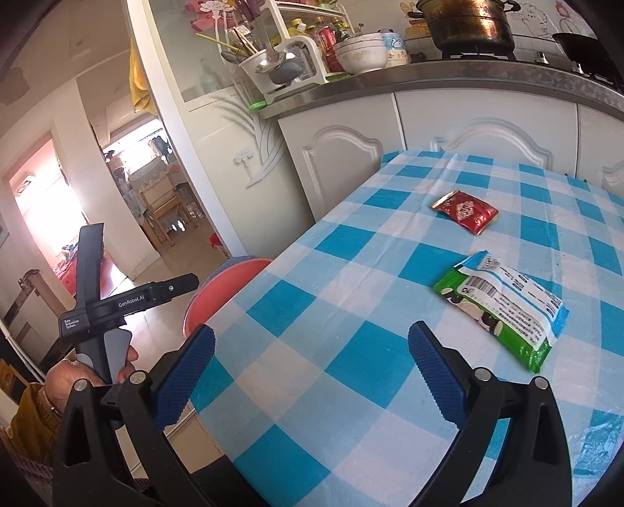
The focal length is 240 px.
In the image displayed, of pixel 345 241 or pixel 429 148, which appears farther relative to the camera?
pixel 429 148

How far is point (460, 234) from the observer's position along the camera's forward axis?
0.235 m

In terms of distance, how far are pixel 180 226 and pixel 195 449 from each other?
254.4 centimetres

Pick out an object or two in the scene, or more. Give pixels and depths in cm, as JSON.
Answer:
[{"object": "red packet", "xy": [466, 211], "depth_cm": 24.0}, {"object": "blue checked tablecloth", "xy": [351, 312], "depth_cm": 20.5}]

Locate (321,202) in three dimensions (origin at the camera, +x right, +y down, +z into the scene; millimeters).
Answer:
(27, -193, 814)

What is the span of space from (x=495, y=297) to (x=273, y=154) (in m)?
0.814

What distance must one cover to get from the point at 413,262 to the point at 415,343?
0.470 feet

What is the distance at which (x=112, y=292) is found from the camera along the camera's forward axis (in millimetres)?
2018

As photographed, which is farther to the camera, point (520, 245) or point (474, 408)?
point (520, 245)

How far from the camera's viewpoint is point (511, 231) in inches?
8.18

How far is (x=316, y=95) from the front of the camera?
20.18 inches

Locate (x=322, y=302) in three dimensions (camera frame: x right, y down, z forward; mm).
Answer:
(8, 41, 225)

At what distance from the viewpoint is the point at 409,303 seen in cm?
19.2

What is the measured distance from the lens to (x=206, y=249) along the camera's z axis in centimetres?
189.9

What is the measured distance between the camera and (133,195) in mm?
1912

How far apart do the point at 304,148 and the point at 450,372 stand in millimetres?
740

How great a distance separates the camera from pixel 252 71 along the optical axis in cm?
49.5

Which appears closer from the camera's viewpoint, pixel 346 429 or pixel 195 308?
pixel 346 429
